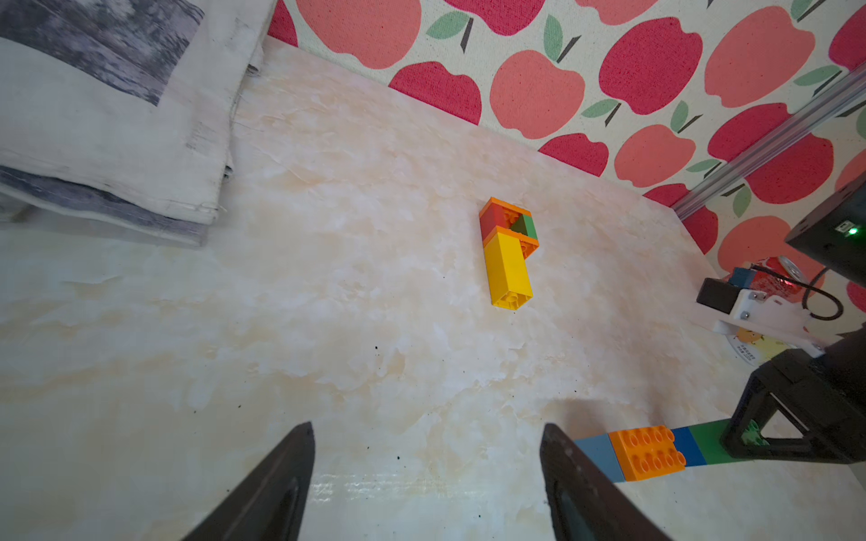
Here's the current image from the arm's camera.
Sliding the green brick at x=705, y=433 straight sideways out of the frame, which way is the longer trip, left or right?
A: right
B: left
B
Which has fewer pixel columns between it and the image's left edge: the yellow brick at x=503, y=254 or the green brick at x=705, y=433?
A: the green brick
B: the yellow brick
B
